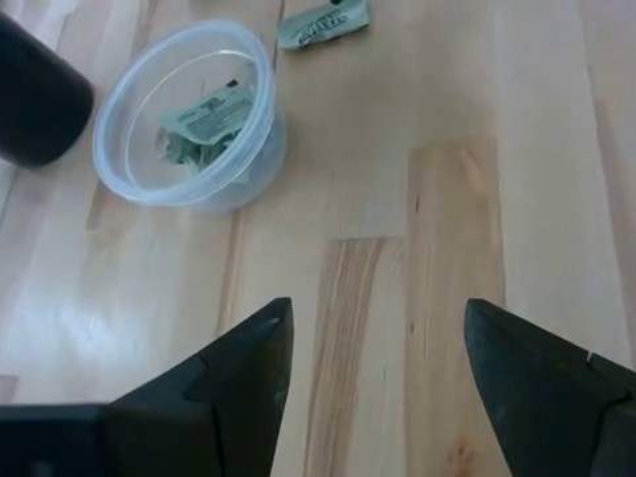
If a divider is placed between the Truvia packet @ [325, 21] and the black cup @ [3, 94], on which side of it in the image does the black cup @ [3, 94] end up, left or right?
left
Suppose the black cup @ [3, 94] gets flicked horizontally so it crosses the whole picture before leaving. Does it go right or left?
right
